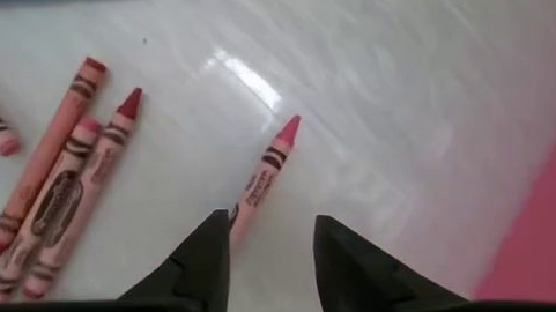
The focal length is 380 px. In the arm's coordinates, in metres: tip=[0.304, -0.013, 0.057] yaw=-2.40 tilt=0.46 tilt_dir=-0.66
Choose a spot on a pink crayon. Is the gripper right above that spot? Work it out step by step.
Pink crayon: pixel (260, 182)
Going straight down, the gripper lands at: (273, 224)
Offset right in the image ≈ -0.004 m
Offset up in the image ≈ 0.015 m
Image right, in the arm's axes = (cos(yaw), sin(yaw)) = (cos(-2.40), sin(-2.40)) = (-0.737, -0.675)
Image up, in the arm's axes = (-sin(yaw), cos(yaw)) = (0.675, -0.737)
Move = offset right · image right + offset up · image up = -0.004 · (-0.737, -0.675) + 0.015 · (0.675, -0.737) = (0.013, -0.008) m
Target = tip + move = (0.304, -0.013) + (0.013, -0.008) = (0.317, -0.021) m
Length of the move = √(0.013² + (-0.008)²) = 0.015 m
Lined up (within 0.02 m)? 0.015 < 0.02, so yes
